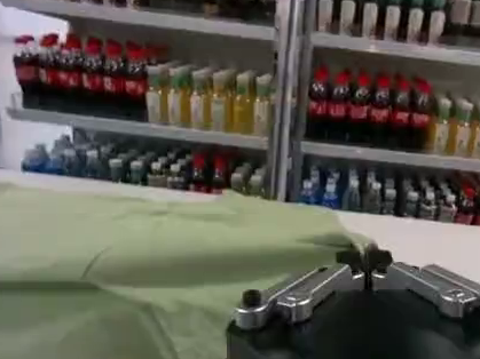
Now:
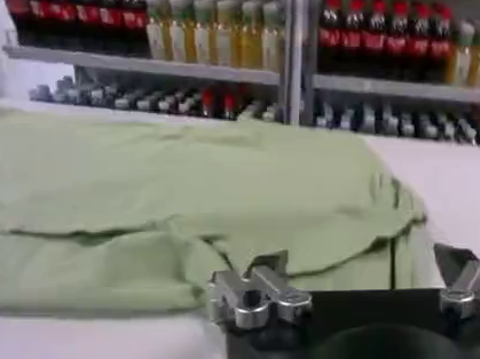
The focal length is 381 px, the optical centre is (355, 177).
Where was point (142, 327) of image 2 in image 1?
out of view
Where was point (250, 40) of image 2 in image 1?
[242, 108]
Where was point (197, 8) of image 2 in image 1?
[195, 78]
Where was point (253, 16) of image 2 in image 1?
[247, 86]
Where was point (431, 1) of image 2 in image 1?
[412, 77]
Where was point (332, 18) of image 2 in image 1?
[320, 90]
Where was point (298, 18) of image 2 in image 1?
[288, 89]
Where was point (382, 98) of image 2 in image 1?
[366, 163]
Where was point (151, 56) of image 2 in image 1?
[148, 120]
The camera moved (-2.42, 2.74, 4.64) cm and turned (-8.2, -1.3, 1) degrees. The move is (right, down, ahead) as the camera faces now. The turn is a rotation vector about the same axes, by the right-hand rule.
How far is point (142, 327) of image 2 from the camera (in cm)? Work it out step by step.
Match in image 1: out of view, so can't triangulate
Estimated depth ≈ 22.8 cm
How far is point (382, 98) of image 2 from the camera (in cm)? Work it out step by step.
Match in image 1: (366, 163)
Lens distortion: small
Without the rotation = (366, 163) rotated by (8.2, 1.3, -1) degrees = (374, 107)
Shift in y = 107 - 98 = 9 px, too small to triangulate
Estimated depth ≈ 148.1 cm
